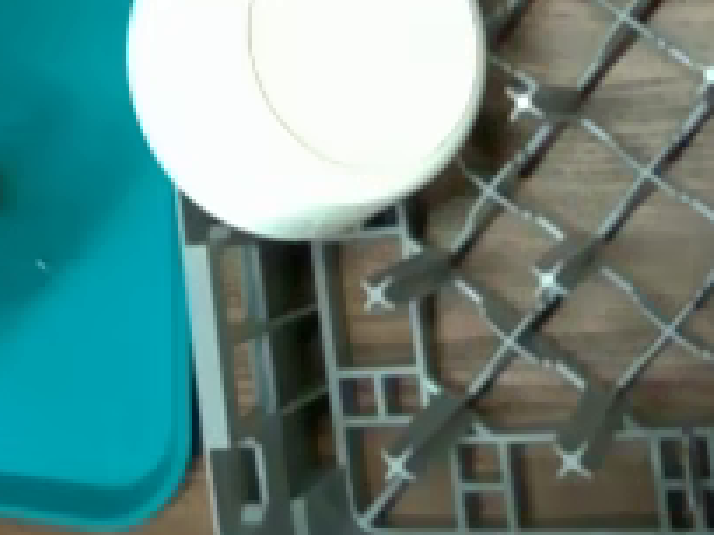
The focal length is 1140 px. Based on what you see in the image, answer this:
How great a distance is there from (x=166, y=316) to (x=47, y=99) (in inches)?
4.36

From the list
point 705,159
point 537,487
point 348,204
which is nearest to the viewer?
point 348,204

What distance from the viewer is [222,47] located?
32.5 cm

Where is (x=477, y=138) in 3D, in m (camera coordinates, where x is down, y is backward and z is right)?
(-0.049, -0.426, 0.044)

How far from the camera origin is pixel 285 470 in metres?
0.401

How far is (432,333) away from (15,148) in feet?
0.676

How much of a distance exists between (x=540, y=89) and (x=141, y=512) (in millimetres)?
242

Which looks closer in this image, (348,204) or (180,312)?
(348,204)

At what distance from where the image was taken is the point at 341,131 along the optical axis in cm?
33.7

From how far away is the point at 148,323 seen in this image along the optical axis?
1.596 feet

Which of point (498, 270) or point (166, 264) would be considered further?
point (166, 264)

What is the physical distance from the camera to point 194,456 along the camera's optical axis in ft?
1.595

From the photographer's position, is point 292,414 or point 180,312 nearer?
point 292,414

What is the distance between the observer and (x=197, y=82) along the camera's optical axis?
33.1cm

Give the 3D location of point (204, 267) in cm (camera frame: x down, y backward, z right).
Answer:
(0.0, -36.6, -4.9)

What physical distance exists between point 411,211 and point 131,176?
12.7 centimetres

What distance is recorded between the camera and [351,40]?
0.339m

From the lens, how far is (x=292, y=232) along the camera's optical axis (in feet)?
1.202

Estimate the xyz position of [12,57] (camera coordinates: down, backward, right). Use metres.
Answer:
(-0.094, -0.494, -0.156)

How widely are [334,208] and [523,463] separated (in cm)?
14.0

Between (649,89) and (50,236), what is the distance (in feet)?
0.851

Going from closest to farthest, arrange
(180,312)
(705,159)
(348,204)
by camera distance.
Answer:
1. (348,204)
2. (705,159)
3. (180,312)

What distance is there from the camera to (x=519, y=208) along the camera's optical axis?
1.380ft
